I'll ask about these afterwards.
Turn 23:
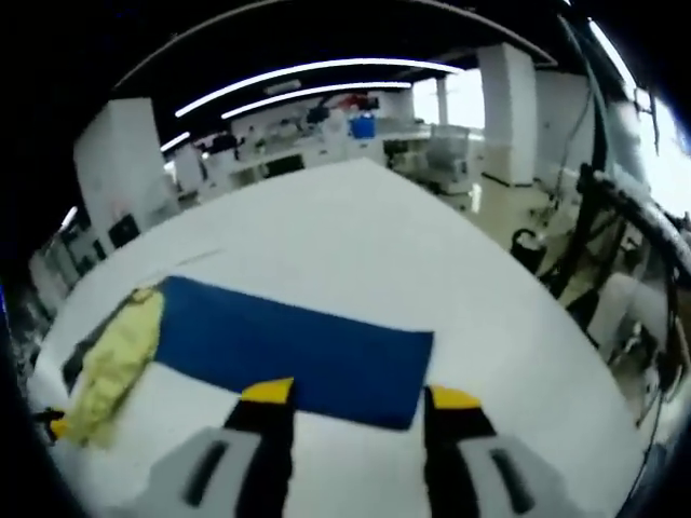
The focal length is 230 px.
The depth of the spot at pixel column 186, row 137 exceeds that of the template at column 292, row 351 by 3.39 m.
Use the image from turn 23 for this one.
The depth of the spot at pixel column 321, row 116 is 4.71 m.
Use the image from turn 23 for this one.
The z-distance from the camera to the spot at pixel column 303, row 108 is 4.65 m.
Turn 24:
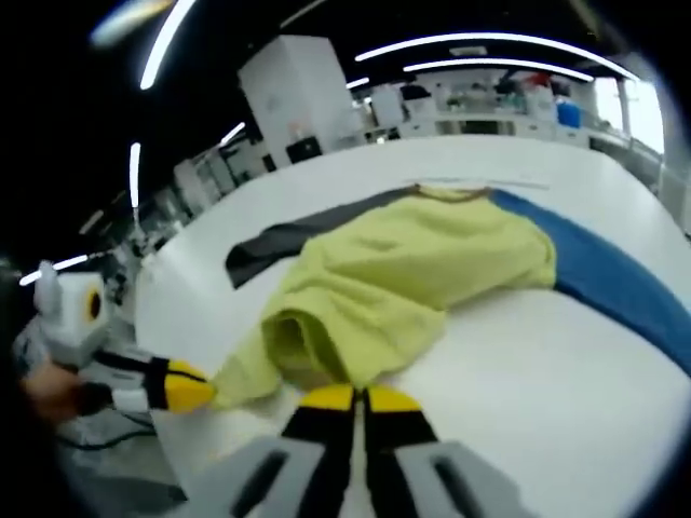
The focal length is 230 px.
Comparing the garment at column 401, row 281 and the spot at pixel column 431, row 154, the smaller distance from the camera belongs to the garment at column 401, row 281.
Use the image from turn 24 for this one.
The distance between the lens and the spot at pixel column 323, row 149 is 2.35 m.
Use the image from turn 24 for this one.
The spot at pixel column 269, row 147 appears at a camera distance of 2.64 m.
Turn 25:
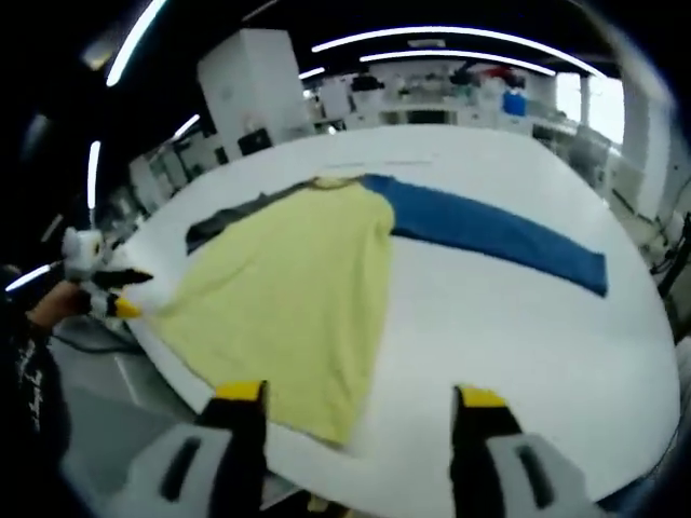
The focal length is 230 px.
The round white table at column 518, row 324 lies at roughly 0.16 m from the camera.
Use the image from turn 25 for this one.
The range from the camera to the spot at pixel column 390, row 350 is 0.18 m.
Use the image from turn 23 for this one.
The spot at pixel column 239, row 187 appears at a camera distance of 2.07 m.
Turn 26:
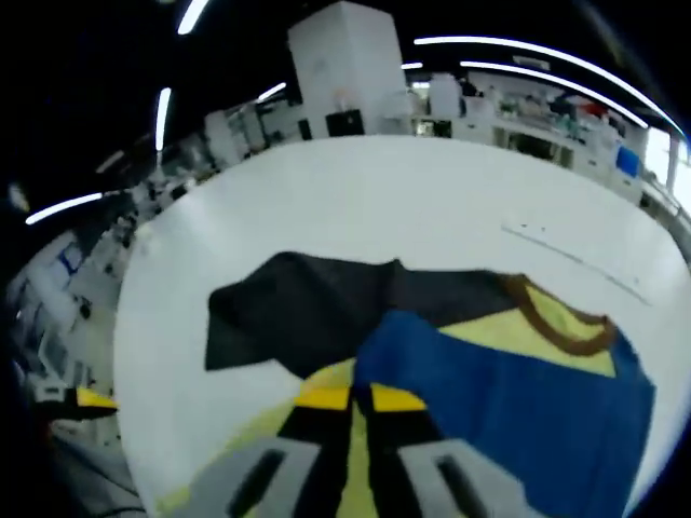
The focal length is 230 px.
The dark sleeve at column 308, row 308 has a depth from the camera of 0.22 m.
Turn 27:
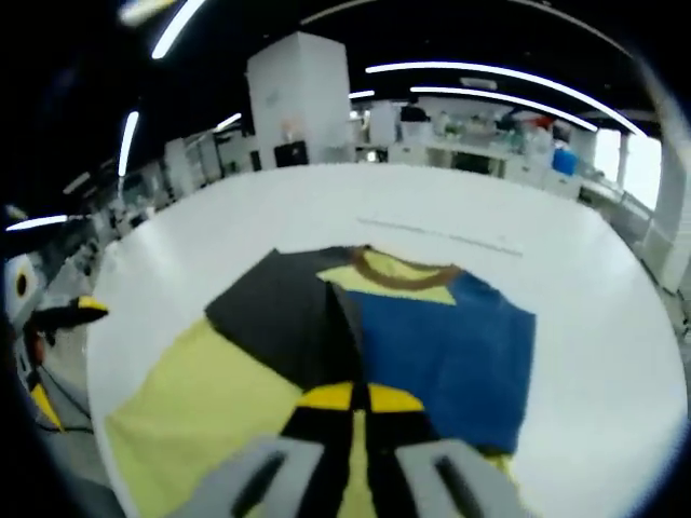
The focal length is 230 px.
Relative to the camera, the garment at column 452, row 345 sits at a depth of 0.18 m.
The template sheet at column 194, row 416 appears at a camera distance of 0.14 m.
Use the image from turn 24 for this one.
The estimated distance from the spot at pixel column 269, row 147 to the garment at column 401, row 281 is 3.35 m.
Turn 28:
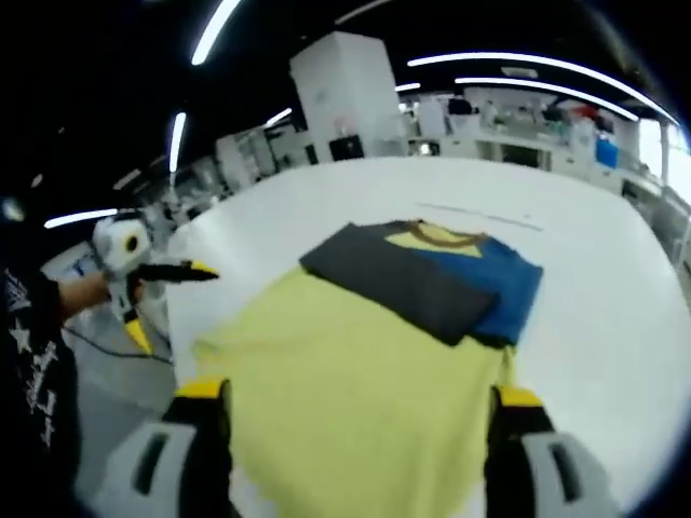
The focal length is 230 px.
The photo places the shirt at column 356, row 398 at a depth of 0.18 m.
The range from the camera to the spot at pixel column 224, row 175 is 4.57 m.
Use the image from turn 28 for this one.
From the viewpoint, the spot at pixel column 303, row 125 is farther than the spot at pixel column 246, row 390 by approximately 2.56 m.
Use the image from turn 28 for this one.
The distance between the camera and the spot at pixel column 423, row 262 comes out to 0.30 m.
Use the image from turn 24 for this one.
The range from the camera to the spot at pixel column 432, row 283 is 0.15 m.
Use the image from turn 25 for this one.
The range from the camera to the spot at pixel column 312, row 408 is 0.15 m.
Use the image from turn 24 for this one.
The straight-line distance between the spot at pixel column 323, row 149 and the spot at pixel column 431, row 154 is 2.24 m.
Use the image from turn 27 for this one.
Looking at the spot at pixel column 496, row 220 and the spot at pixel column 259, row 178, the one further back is the spot at pixel column 259, row 178.
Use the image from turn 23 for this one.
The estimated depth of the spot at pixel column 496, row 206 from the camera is 2.22 m.
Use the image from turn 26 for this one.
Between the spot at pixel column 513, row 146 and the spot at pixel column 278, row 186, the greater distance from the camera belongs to the spot at pixel column 513, row 146.
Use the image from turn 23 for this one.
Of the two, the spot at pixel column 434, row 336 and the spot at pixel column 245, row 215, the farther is the spot at pixel column 245, row 215.
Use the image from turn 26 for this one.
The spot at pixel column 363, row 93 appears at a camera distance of 1.81 m.
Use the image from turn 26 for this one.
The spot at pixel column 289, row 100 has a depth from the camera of 2.31 m.
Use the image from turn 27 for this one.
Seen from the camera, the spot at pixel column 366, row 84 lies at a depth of 4.12 m.
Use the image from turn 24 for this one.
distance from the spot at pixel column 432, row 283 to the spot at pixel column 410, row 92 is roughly 4.48 m
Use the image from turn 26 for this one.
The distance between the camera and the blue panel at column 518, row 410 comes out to 0.11 m.
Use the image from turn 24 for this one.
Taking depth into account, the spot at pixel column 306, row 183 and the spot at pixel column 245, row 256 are 0.42 m apart.
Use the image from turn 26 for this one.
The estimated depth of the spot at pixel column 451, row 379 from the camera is 0.14 m.
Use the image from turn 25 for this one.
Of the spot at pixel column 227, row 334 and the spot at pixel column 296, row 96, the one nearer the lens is the spot at pixel column 227, row 334.
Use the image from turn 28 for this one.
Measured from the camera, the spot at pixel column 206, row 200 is 4.40 m away.
